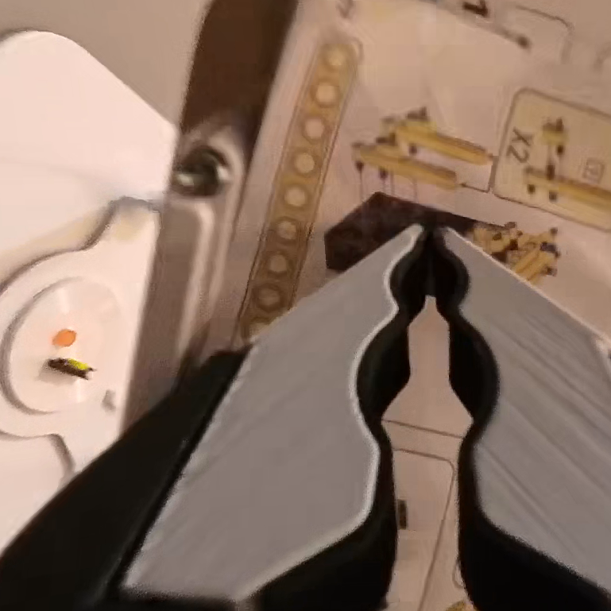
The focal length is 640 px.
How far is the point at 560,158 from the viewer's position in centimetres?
14.8

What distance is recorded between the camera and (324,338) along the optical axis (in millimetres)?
101

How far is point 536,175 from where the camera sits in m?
0.148

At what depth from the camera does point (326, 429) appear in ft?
0.277

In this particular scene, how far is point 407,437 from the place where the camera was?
15.9cm

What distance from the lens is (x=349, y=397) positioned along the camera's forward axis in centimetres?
8.9

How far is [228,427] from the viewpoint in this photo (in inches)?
3.46

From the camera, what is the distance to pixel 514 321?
99 millimetres
